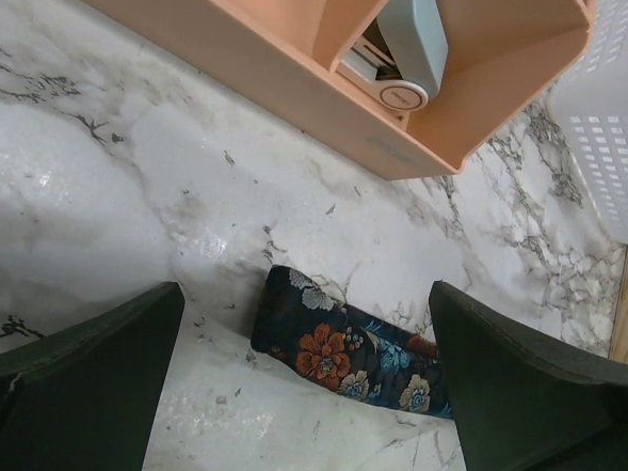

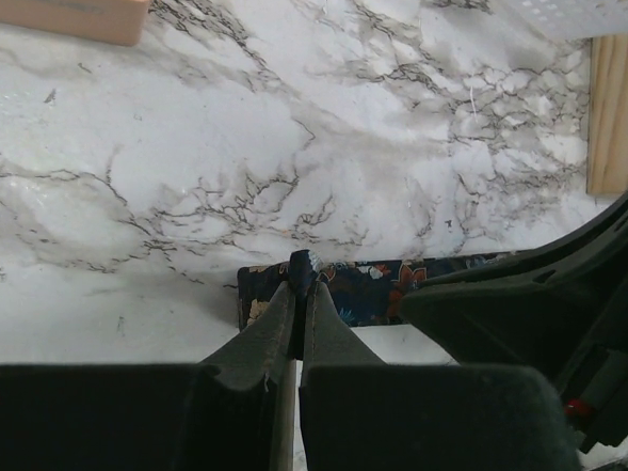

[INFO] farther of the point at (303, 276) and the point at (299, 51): the point at (299, 51)
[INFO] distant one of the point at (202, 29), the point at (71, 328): the point at (202, 29)
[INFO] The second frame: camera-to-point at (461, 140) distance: 298 millimetres
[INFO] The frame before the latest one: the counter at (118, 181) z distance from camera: 142 millimetres
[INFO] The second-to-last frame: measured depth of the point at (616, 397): 55 millimetres
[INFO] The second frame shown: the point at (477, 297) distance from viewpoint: 183 millimetres
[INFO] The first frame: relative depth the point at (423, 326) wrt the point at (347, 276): 37 millimetres
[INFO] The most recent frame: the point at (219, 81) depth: 215 millimetres
